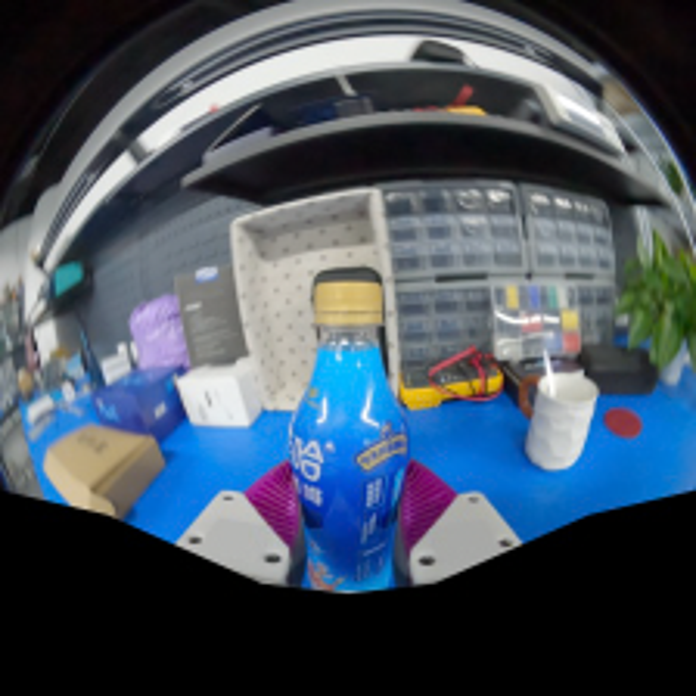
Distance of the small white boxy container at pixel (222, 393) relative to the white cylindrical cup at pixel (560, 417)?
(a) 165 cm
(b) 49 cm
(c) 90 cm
(b)
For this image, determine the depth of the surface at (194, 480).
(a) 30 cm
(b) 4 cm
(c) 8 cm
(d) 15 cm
(a)
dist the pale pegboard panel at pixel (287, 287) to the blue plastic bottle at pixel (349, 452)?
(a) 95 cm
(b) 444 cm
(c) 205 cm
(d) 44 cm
(d)
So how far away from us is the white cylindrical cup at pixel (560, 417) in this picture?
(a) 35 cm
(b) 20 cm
(b)
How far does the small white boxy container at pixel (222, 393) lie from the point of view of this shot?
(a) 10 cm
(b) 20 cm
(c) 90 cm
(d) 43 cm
(d)
